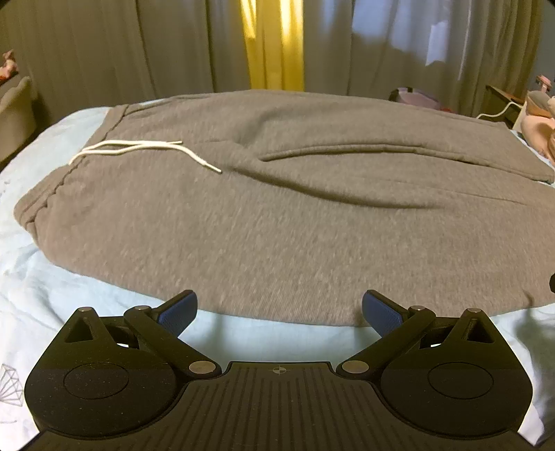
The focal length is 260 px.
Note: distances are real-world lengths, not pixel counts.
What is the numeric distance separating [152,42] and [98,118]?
2.184ft

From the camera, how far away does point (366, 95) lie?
3.312ft

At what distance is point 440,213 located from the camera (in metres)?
0.216

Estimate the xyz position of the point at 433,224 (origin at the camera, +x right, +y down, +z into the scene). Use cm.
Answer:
(14.2, -0.9, 20.7)

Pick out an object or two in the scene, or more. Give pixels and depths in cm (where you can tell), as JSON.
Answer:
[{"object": "white drawstring", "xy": [136, 145], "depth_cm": 26.5}, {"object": "light blue bed sheet", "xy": [52, 298]}]

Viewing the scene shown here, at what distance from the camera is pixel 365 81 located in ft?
3.158

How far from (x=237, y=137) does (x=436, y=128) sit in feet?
0.950

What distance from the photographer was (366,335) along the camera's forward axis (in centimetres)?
15.0

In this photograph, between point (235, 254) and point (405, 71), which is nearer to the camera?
point (235, 254)

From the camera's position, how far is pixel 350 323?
0.155m

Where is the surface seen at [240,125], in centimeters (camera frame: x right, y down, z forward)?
(-4.4, -12.6, 28.1)

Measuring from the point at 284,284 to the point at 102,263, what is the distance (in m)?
0.150

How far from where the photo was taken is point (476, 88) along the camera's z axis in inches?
35.95

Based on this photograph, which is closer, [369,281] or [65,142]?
[369,281]

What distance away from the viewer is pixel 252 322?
0.156m

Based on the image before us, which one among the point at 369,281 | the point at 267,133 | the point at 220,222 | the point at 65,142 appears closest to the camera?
the point at 369,281

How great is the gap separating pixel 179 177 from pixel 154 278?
111 mm

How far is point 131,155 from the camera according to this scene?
0.258 metres
